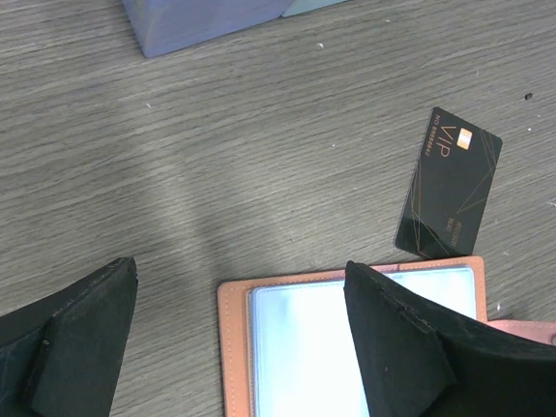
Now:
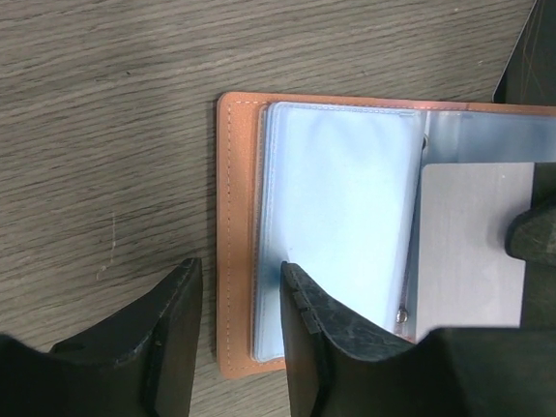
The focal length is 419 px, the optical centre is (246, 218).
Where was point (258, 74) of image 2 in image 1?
[213, 252]
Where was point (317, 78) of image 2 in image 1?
[257, 249]
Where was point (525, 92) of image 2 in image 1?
[419, 238]
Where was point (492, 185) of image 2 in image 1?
hidden
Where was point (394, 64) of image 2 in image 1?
[313, 231]
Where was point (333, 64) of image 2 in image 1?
[267, 237]
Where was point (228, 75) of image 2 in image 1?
[192, 255]
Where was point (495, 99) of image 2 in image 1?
[396, 244]
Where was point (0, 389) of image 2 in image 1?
on the gripper
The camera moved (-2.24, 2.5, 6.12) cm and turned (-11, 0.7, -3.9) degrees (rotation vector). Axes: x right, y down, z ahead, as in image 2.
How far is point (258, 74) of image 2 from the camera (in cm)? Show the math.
In image 1: (213, 252)
Lens distortion: small
Corrected for the turn = (213, 252) rotated by (11, -0.7, 3.9) degrees = (208, 169)
Disparity in y = 169 - 74 = 95 px
Pixels from centre = 169 - 218 = -49 px
Depth = (focal length * move down - pixels from centre * move ahead) / disparity = (419 * 2.5 - (-49) * 6.12) / 95 = (1047.5 - (-299.88)) / 95 = 1347.38 / 95 = 14.2 cm
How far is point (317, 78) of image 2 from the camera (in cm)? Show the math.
In image 1: (257, 249)
Lens distortion: small
Corrected for the turn = (257, 249) rotated by (11, -0.7, 3.9) degrees = (253, 169)
Disparity in y = 169 - 78 = 91 px
Pixels from centre = 169 - 218 = -49 px
Depth = (focal length * move down - pixels from centre * move ahead) / disparity = (419 * 2.5 - (-49) * 6.12) / 91 = (1047.5 - (-299.88)) / 91 = 1347.38 / 91 = 14.8 cm
